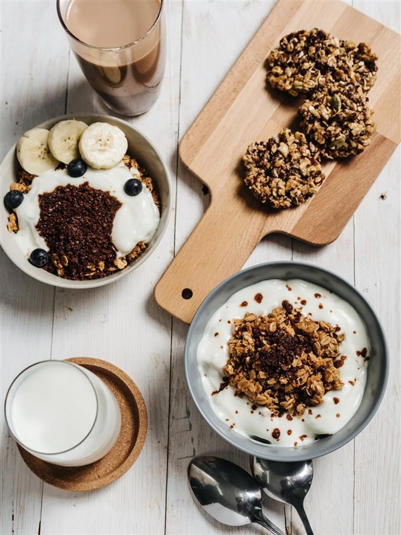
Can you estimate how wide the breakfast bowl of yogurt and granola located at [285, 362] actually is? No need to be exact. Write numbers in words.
six inches
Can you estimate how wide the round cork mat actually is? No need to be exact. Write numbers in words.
four inches
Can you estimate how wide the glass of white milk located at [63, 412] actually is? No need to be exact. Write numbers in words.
three inches
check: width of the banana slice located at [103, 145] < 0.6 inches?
no
